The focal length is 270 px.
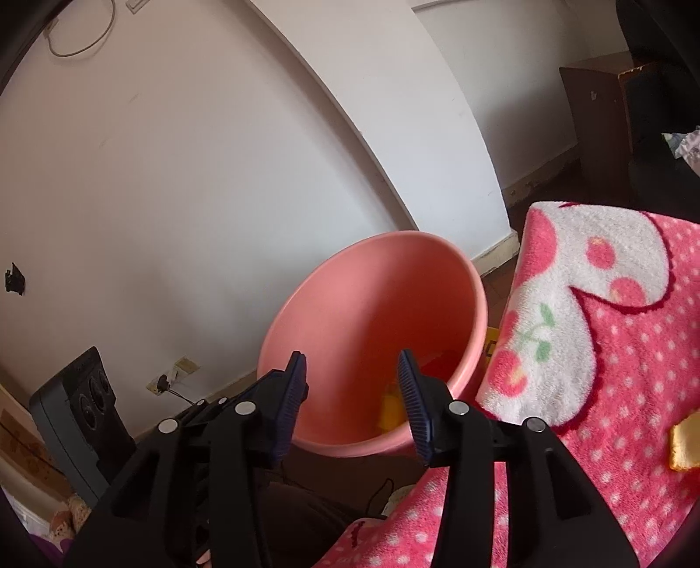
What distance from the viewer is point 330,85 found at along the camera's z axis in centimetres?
44.6

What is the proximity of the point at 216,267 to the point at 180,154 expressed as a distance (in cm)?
37.7

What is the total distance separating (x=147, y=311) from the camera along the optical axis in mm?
834

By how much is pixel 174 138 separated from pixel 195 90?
0.469 feet

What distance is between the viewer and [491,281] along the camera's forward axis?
0.79m

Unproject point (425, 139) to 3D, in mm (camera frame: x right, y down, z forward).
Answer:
(175, -347, 545)

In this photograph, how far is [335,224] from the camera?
0.77 meters

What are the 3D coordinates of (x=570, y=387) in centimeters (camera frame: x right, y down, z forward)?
(14.1, 6.5, 12.1)

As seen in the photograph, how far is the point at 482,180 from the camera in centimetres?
62.6

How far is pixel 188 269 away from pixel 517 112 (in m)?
1.31

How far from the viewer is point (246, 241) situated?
0.76 m

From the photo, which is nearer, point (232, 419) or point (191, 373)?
point (232, 419)

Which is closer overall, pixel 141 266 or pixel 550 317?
pixel 550 317

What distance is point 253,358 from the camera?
41.93 inches

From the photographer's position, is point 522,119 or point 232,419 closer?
point 232,419

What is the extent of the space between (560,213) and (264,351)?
33.5 centimetres

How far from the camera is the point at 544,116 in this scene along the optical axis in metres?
0.71
